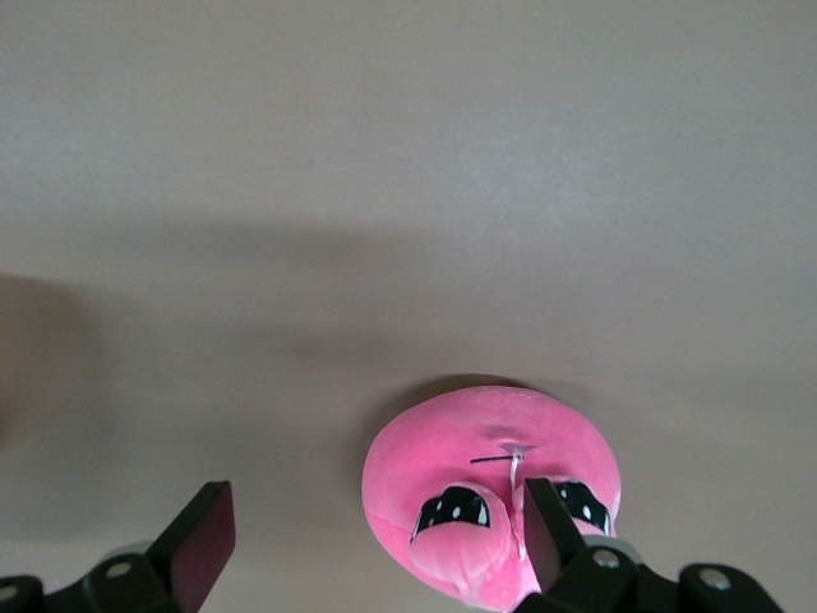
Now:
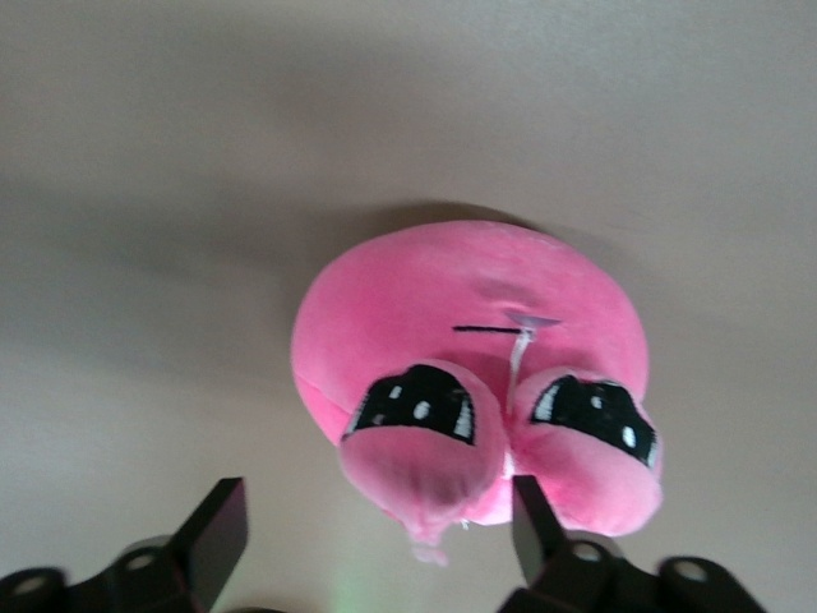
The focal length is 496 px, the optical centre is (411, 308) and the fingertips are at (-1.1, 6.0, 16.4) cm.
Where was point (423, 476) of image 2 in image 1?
[462, 551]
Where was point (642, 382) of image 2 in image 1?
[612, 483]
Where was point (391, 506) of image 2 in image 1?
[447, 575]
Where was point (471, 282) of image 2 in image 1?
[477, 429]
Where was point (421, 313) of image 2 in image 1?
[448, 455]
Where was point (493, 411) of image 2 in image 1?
[500, 508]
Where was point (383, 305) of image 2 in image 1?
[423, 453]
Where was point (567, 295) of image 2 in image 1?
[543, 429]
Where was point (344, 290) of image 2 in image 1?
[395, 446]
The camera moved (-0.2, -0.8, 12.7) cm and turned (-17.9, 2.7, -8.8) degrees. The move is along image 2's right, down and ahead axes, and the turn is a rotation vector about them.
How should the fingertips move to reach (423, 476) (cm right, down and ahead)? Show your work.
In image 1: (462, 551)
Lens distortion: small
Without the rotation = (462, 551) rotated by (17.9, -2.7, 8.8) degrees = (412, 382)
Parallax in y = 382 - 476 = -94 px
Pixels from centre = 382 - 308 = 74 px
Depth = (focal length * move down - pixels from centre * move ahead) / parallax = (496 * (-0.8) - 74 * 12.7) / (-94) = (-396.8 - 939.8) / (-94) = -1336.6 / (-94) = 14.2 cm
Right of the camera = (x - centre x) * depth / focal length = (423 - 411) * 14.2 / 496 = 0.3 cm
Down from the camera = (y - centre y) * depth / focal length = (476 - 308) * 14.2 / 496 = 4.8 cm
From the fingertips = (right, down, depth) - fingertips = (0.3, 4.8, 14.2) - (-1.1, 6.0, 16.4) = (1.4, -1.2, -2.2) cm
If I closed now, would that point be between the fingertips? maybe
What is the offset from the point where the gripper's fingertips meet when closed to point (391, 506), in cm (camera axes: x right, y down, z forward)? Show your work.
In image 1: (447, 575)
Lens distortion: small
Without the rotation = (447, 575) rotated by (17.9, -2.7, 8.8) degrees = (395, 400)
Parallax in y = 400 - 506 = -106 px
Pixels from centre = 400 - 308 = 92 px
Depth = (focal length * move down - pixels from centre * move ahead) / parallax = (496 * (-0.8) - 92 * 12.7) / (-106) = (-396.8 - 1168.4) / (-106) = -1565.2 / (-106) = 14.8 cm
Right of the camera = (x - centre x) * depth / focal length = (391 - 411) * 14.8 / 496 = -0.6 cm
Down from the camera = (y - centre y) * depth / focal length = (506 - 308) * 14.8 / 496 = 5.9 cm
From the fingertips = (right, down, depth) - fingertips = (-0.6, 5.9, 14.8) - (-1.1, 6.0, 16.4) = (0.5, -0.1, -1.6) cm
If I closed now, would that point be between the fingertips? yes
